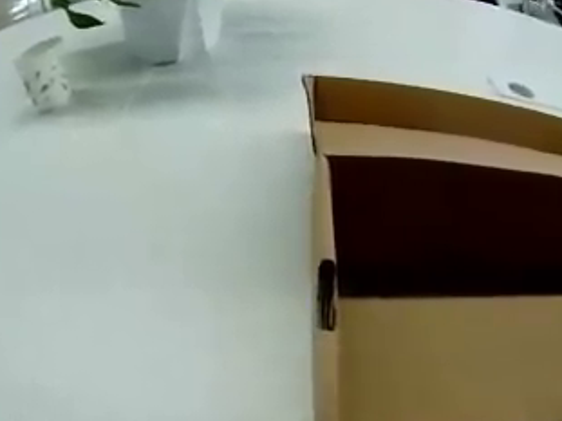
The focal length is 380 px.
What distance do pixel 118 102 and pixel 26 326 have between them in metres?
0.284

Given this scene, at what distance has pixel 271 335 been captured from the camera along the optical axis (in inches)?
8.24

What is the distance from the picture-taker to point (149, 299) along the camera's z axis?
0.229 meters

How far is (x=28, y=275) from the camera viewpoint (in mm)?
245

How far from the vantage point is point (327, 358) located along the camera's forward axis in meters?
0.113

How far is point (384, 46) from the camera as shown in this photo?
0.509 m

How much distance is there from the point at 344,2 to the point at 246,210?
0.599 metres

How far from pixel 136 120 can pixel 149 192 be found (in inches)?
4.91

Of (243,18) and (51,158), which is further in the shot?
(243,18)

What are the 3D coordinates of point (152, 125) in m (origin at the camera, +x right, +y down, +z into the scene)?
(-0.132, -0.088, 0.369)

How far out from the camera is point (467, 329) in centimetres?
20.3

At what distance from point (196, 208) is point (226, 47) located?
12.52 inches

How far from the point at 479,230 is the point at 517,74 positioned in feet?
1.416

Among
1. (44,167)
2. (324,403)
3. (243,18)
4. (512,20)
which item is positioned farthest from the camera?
(512,20)

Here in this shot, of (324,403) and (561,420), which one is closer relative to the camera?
(324,403)

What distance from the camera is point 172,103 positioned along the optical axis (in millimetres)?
397

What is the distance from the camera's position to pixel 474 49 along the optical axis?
536 millimetres

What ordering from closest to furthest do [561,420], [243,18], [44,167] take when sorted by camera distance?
[561,420], [44,167], [243,18]

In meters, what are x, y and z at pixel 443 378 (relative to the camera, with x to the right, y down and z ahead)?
(0.089, 0.092, 0.182)

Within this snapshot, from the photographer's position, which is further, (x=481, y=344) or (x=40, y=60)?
(x=40, y=60)

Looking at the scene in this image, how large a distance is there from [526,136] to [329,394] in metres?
0.329

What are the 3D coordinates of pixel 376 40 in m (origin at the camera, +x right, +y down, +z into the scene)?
(0.135, -0.260, 0.523)

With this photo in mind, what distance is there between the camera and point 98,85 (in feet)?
1.490
